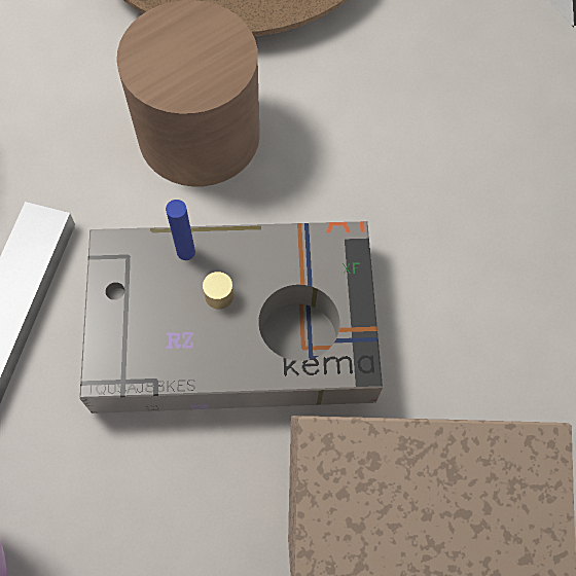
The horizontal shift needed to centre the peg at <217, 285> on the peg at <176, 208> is 0.020 meters.
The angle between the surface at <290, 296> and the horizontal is 90°.
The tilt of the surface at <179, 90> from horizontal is 0°.
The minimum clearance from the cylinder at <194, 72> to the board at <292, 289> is 0.027 meters.
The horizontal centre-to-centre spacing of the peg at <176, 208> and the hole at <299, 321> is 0.047 meters.
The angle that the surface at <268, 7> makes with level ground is 0°.
